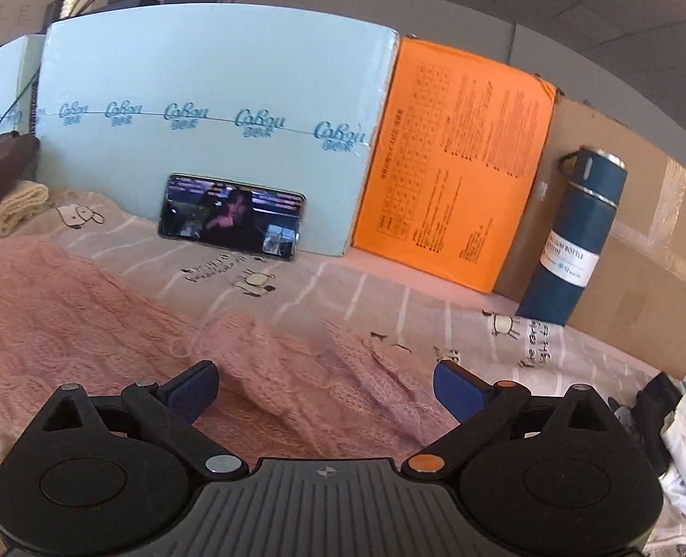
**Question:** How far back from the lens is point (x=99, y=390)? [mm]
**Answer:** Roughly 136 mm.

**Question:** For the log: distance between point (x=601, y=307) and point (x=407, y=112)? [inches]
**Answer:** Estimated: 14.6 in.

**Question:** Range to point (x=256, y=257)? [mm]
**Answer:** Depth: 359 mm.

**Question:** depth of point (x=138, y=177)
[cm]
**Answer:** 35.2 cm.

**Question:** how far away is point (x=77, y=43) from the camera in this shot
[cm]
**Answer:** Close to 26.2 cm.

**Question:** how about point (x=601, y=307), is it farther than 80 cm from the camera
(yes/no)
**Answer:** No

